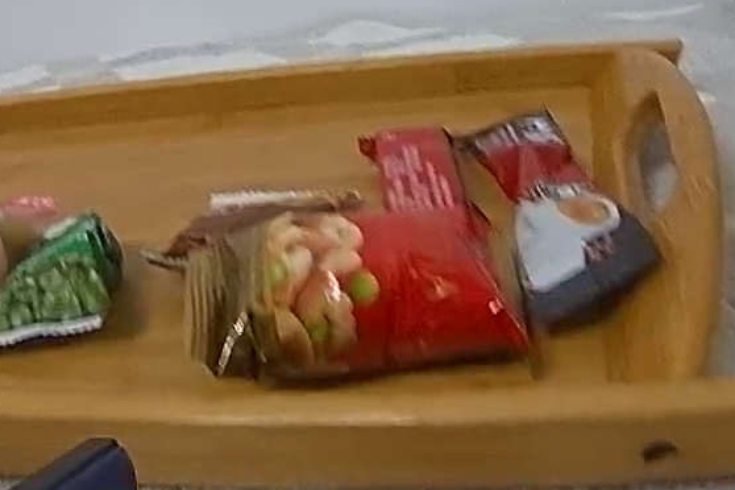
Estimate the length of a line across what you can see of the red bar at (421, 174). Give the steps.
True size ≈ 2.8 cm
Edges: (380, 188), (458, 163)
Apparent size = sqrt((458 - 380)^2 + (188 - 163)^2) = 82 px
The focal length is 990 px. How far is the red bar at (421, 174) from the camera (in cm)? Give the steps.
Distance = focal length * true size / apparent size = 990 * 2.8 / 82 = 33.8 cm
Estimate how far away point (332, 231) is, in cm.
25.1
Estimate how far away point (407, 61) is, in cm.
43.8
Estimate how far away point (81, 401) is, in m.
0.229
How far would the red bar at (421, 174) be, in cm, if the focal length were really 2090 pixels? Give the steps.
Distance = focal length * true size / apparent size = 2090 * 2.8 / 82 = 71.4 cm
